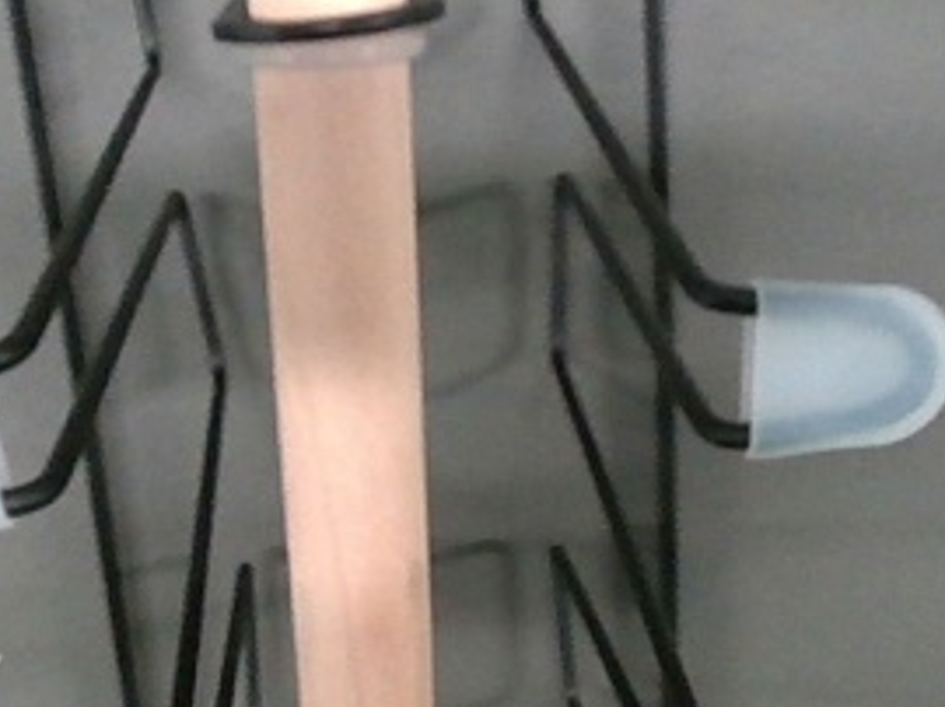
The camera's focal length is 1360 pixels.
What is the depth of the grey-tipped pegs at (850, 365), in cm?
15.8
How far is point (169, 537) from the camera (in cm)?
31.8
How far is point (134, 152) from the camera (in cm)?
29.1
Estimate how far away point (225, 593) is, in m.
0.32
